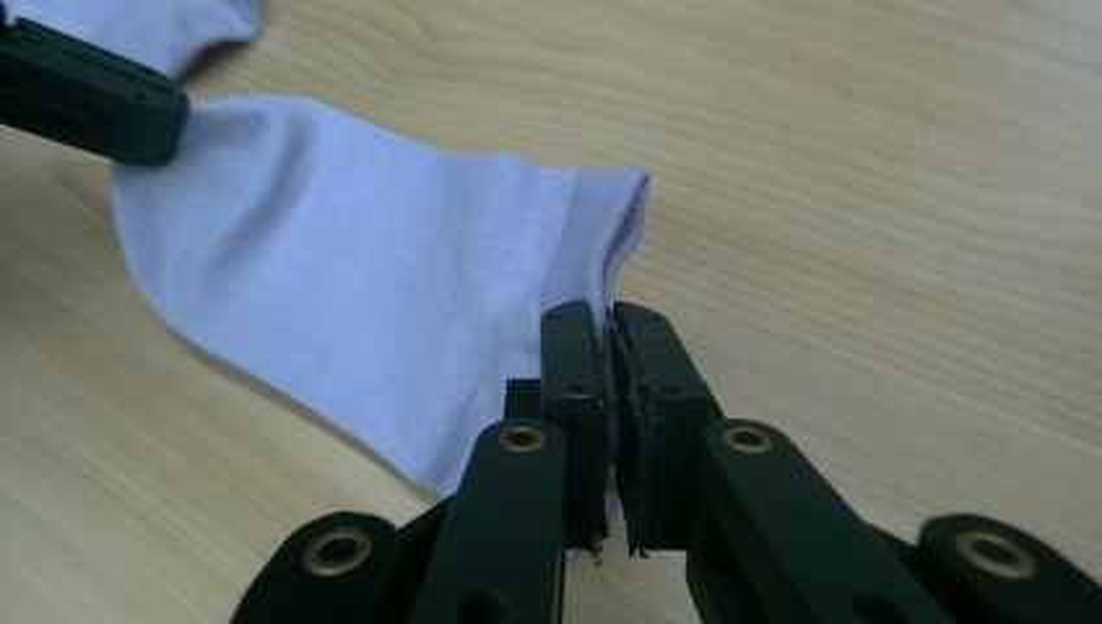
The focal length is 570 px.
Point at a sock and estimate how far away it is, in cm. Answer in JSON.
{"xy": [354, 256], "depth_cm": 17.1}
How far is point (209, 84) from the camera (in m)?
0.236
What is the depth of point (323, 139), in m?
0.185
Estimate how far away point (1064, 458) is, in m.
0.138
